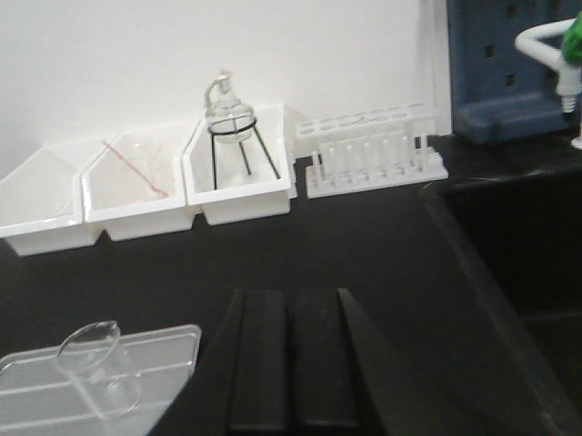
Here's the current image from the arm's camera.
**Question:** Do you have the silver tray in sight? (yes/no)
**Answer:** Yes.

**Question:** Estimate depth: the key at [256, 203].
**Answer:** I can't see the key here.

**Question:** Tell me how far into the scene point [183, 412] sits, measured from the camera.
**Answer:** 7.0 cm.

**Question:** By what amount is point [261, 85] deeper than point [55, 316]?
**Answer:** 23.8 cm.

